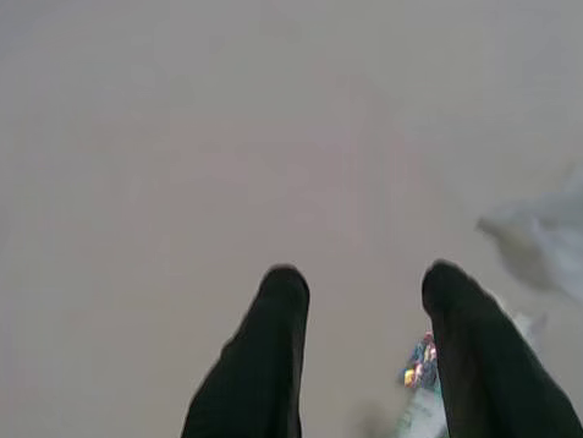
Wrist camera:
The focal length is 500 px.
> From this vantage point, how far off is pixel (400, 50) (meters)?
0.402 m.
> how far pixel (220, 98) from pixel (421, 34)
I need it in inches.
6.9 in.
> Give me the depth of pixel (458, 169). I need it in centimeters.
30.1 cm.
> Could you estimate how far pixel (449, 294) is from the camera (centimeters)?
9.4 cm.
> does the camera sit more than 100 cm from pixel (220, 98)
No.
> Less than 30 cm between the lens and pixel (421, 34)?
No.
